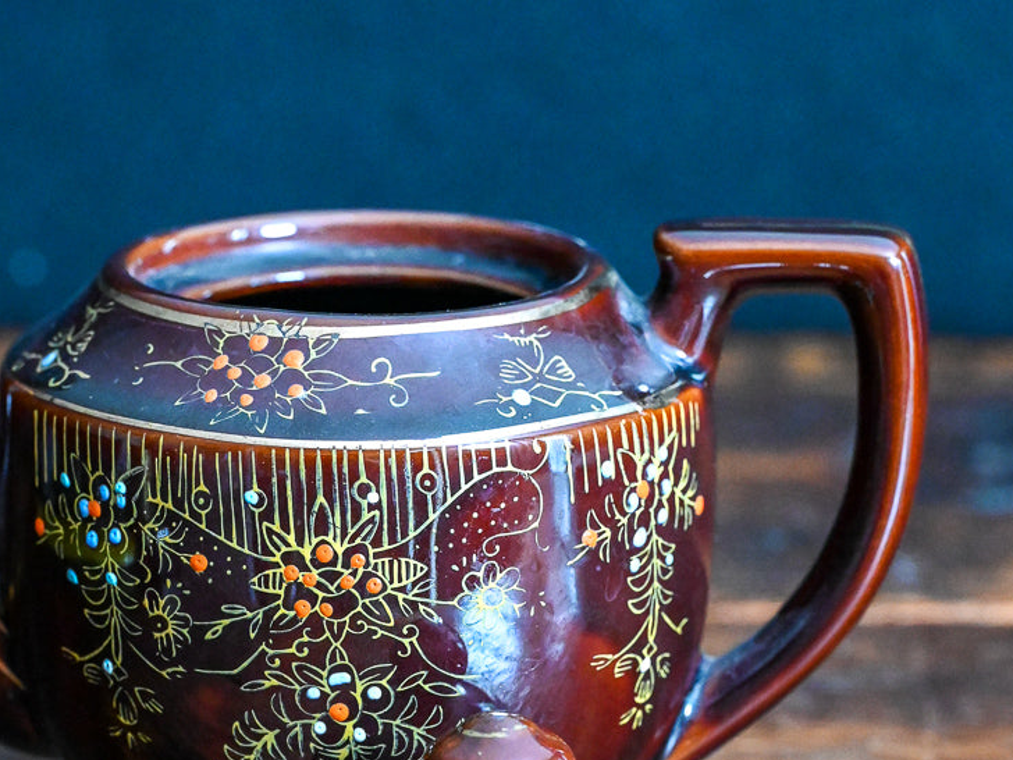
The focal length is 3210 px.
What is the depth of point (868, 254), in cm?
48.1
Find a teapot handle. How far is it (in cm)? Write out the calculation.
Position in the image: (877, 443)
Endpoints: (781, 698), (823, 226)
Size in the image = sqrt((823 - 781)^2 + (698 - 226)^2) = 474 px
Actual size ≈ 7.2 cm
Distance = focal length * actual size / size in the image = 3210 * 7.2 / 474 = 48.8 cm
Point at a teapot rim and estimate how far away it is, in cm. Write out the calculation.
Position in the image: (355, 259)
Endpoints: (105, 267), (605, 267)
Size in the image = 605 - 105 = 500 px
Actual size ≈ 8.0 cm
Distance = focal length * actual size / size in the image = 3210 * 8.0 / 500 = 51.4 cm
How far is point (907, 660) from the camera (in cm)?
61.4
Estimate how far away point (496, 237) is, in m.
0.513
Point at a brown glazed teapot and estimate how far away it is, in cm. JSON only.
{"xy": [341, 521], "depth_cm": 45.1}
